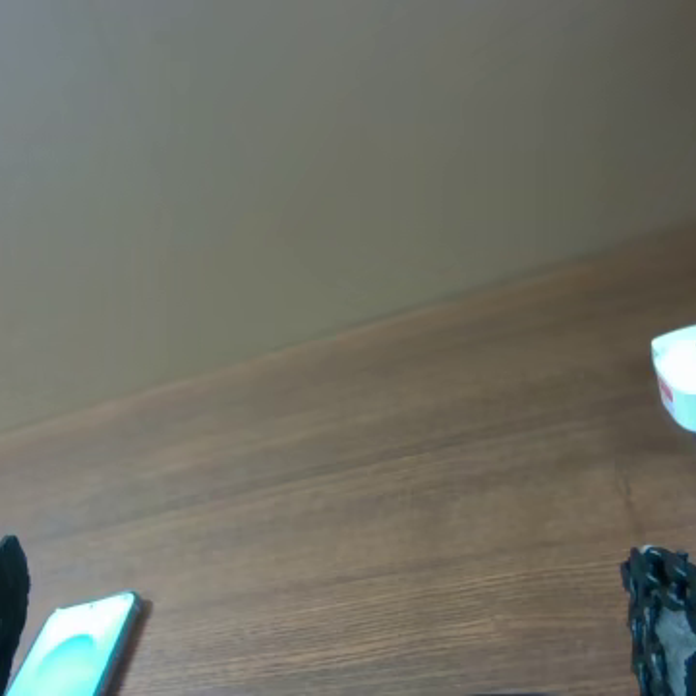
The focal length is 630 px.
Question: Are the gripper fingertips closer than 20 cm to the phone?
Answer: No

